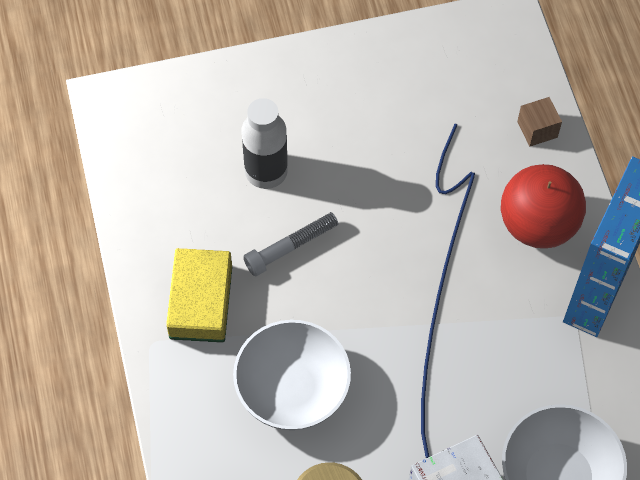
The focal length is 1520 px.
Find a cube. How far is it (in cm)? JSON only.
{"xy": [539, 121], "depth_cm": 156.7}
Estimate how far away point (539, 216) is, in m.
1.476
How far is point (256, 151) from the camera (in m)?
1.502
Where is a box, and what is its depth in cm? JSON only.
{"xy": [608, 256], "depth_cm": 135.0}
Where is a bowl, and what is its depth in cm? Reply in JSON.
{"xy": [291, 374], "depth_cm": 147.0}
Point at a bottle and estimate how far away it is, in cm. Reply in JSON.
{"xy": [264, 145], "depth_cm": 149.3}
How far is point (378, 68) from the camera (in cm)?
163.4
